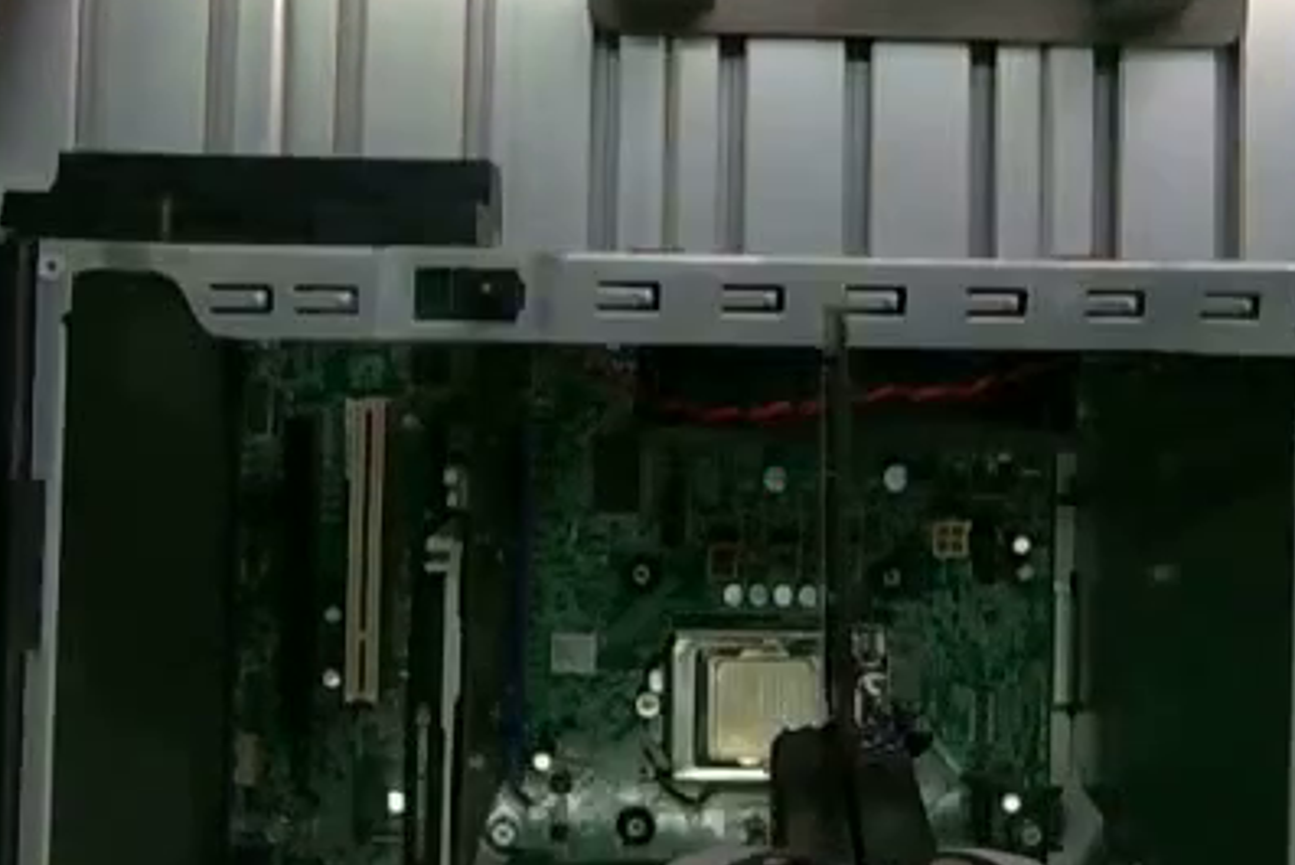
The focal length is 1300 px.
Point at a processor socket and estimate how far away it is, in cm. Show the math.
Location: (745, 687)
Endpoints: (746, 634), (746, 781)
Apparent span = 781 − 634 = 147 px
True span ≈ 4.2 cm
Distance = focal length × true span / apparent span = 1300 × 4.2 / 147 = 37.1 cm
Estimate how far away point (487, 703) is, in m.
0.336
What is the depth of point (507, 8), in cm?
40.1
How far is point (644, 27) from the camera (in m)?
0.401
